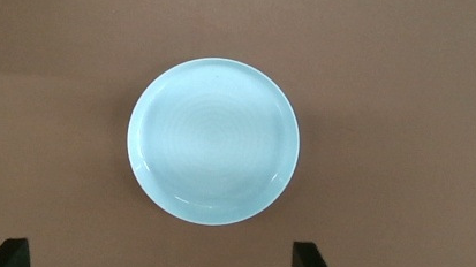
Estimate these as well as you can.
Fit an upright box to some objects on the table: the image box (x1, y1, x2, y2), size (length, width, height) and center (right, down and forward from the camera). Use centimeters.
1. light blue plate: [127, 58, 300, 226], [17.9, 17.9, 1.6], [-2.7, 1.0, 49.3] cm

